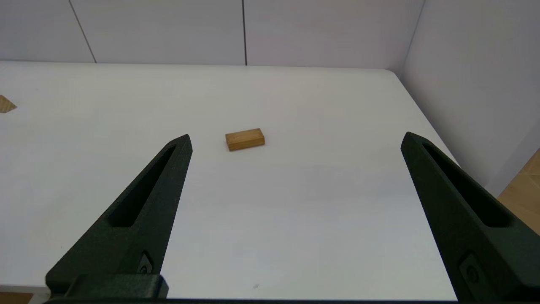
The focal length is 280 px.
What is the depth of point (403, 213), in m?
0.358
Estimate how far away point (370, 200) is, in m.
0.375
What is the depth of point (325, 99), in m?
0.573
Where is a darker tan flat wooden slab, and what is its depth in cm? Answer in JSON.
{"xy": [244, 139], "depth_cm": 44.7}
